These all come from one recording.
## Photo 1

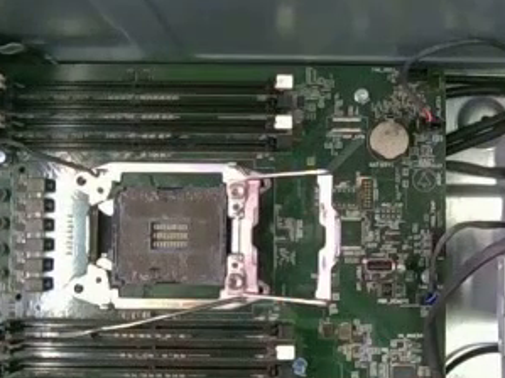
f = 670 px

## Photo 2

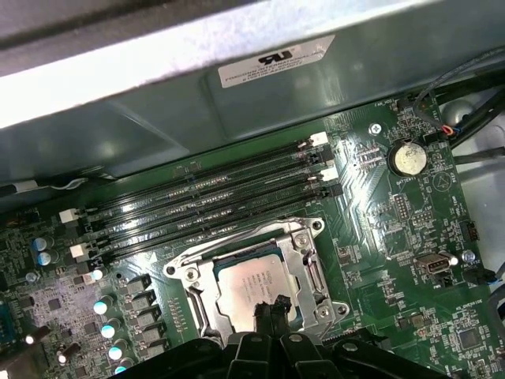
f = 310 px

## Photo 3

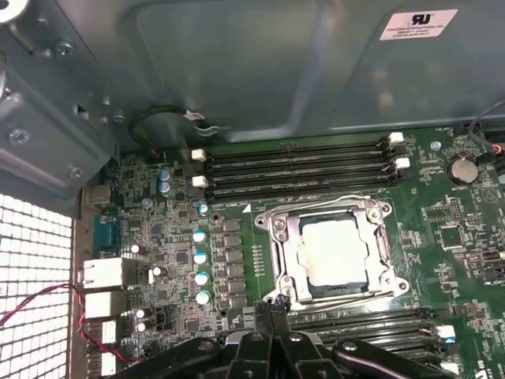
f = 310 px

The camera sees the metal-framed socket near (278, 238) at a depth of 0.224 metres.
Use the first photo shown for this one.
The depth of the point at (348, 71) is 0.355 metres.
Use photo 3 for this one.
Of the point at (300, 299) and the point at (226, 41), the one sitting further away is the point at (300, 299).
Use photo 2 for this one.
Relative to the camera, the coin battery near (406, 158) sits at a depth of 0.191 metres.
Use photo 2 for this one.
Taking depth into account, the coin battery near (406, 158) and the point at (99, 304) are 0.206 metres apart.
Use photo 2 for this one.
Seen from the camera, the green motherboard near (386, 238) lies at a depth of 0.198 metres.
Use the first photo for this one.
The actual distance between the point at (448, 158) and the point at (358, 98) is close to 0.061 metres.
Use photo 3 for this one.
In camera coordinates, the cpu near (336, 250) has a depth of 0.219 metres.
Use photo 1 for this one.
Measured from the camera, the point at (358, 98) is 0.352 metres away.
